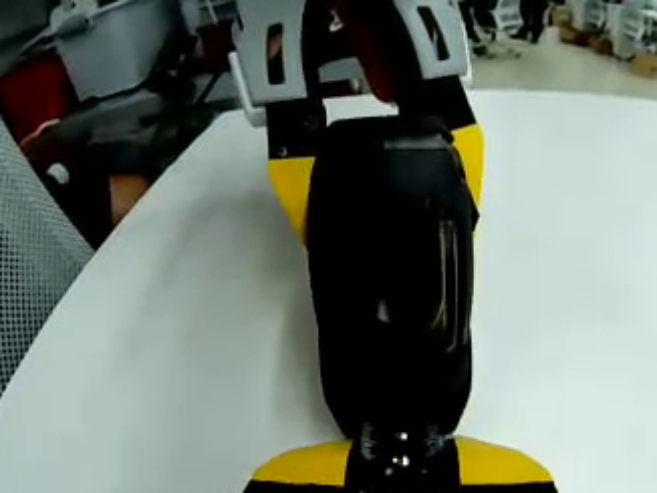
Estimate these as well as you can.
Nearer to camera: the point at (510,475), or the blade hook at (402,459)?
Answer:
the point at (510,475)
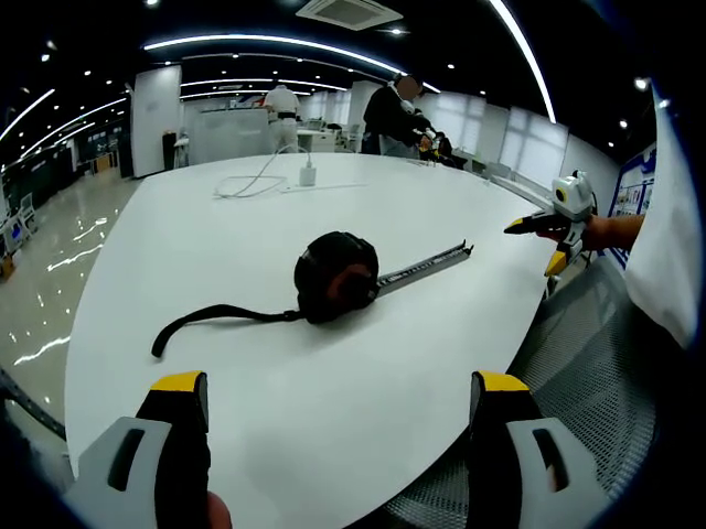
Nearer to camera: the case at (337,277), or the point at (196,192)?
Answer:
the case at (337,277)
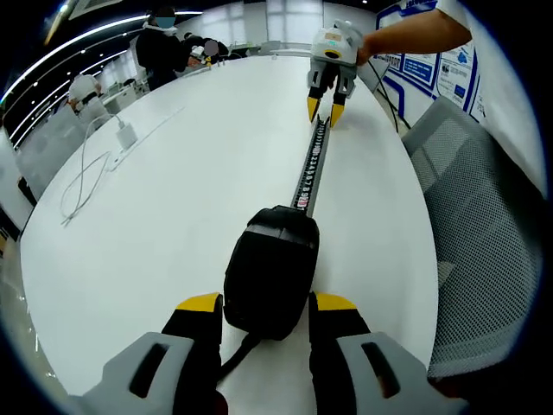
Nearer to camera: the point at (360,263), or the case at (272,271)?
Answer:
the case at (272,271)
